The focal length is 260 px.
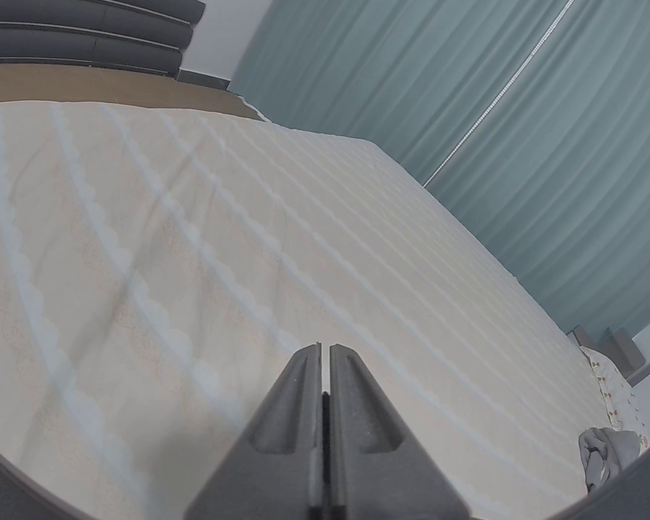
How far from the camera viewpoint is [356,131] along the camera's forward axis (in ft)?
4.565

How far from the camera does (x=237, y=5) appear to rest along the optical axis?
1181 mm

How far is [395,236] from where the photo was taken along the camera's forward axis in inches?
20.32

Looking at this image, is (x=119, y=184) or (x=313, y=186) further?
(x=313, y=186)

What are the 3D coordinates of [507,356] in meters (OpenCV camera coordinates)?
(0.360, 0.205, 0.456)

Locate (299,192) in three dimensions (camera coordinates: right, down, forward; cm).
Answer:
(-4.1, -10.7, 41.3)

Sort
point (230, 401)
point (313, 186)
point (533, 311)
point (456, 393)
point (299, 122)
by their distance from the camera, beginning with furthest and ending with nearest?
point (299, 122) → point (533, 311) → point (313, 186) → point (456, 393) → point (230, 401)

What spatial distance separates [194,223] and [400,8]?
1.624 m

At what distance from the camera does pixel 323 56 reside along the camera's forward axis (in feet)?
4.309

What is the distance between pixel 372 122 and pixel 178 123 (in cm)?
124.5

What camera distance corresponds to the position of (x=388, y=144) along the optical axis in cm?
133.4

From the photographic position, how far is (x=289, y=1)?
1.251 metres

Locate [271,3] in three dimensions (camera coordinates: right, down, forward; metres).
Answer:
(-0.389, -1.772, 1.293)

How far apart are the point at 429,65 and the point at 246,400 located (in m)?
1.550

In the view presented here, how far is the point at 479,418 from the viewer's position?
0.296 m

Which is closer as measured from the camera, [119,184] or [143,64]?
[119,184]

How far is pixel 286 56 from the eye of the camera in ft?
4.671

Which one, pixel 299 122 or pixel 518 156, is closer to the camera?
pixel 518 156

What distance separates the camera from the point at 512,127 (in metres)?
1.021

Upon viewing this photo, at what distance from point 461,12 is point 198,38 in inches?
63.95

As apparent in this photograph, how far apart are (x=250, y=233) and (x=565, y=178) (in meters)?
1.507

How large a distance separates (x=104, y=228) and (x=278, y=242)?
0.181 metres

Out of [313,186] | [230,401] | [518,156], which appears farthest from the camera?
[518,156]
